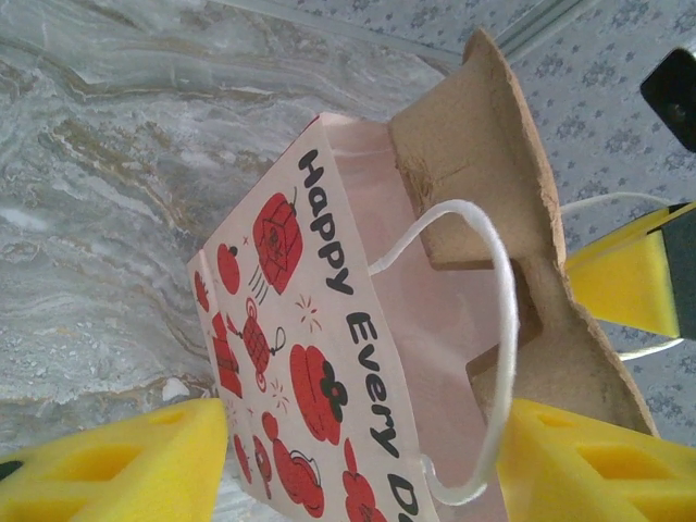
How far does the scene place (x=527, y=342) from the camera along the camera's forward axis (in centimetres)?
14.7

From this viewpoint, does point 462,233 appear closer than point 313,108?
Yes

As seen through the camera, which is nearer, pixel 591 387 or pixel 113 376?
pixel 591 387

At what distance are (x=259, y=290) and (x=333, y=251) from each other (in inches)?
3.56

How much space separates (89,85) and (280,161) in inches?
11.27

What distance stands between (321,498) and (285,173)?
0.18 meters

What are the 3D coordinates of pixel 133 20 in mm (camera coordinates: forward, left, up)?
(424, 221, 243)

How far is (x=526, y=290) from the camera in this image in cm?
15.3

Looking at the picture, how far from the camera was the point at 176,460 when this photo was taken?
69 millimetres

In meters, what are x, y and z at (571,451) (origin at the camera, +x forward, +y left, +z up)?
(0.066, -0.034, -0.030)

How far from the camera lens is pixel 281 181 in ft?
0.71

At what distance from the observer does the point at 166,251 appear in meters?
0.39

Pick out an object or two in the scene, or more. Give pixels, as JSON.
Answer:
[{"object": "handle", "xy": [507, 327]}]

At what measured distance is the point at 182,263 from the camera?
1.286 ft

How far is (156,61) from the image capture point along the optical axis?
1.400 ft

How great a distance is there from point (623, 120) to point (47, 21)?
2.432 feet

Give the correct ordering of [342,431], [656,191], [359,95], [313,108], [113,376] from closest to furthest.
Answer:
[342,431] < [113,376] < [313,108] < [359,95] < [656,191]

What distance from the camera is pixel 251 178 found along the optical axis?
45.5 centimetres
